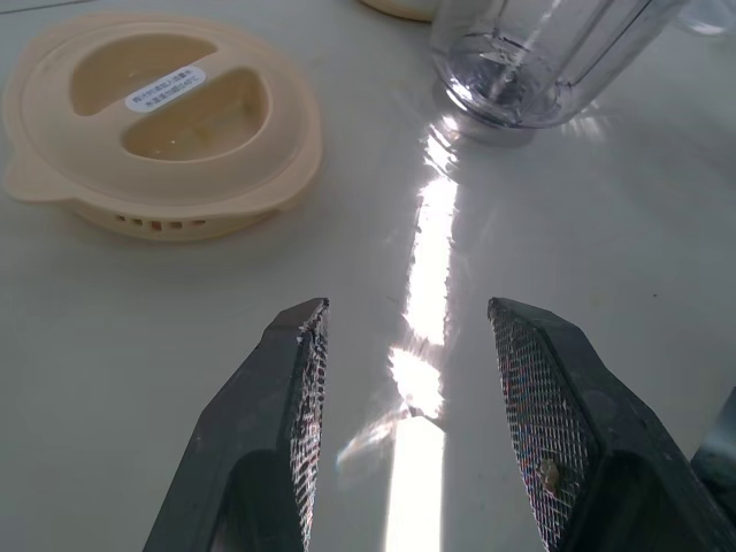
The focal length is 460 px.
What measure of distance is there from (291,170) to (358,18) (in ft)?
0.577

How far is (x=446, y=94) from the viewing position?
0.965 feet

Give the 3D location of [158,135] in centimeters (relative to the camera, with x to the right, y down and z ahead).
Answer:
(-8.8, -6.0, 19.1)

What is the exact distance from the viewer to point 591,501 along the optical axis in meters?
0.061

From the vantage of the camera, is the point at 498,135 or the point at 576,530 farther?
the point at 498,135

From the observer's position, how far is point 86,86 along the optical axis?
19.5 centimetres

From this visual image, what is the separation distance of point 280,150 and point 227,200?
3.8 cm

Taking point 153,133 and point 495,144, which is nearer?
point 153,133

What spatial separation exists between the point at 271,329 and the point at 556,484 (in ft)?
0.173

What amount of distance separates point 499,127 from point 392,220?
116 millimetres

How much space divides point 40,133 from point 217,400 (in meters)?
0.168

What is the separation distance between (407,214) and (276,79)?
92mm

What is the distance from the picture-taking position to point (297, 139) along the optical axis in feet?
0.688

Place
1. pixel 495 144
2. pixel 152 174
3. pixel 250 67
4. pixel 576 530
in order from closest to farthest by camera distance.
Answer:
pixel 576 530
pixel 152 174
pixel 250 67
pixel 495 144

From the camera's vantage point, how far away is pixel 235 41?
0.224m

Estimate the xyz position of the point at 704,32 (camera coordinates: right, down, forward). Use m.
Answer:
(0.353, -0.255, 0.467)

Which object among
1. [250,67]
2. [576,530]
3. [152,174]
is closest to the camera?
[576,530]

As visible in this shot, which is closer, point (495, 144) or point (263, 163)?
point (263, 163)

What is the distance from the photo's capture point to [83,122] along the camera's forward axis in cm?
17.8

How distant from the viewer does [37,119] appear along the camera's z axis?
178 mm

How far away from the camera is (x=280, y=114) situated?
0.211 m

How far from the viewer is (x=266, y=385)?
68 millimetres

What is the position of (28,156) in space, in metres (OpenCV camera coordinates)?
(-0.129, -0.046, 0.171)
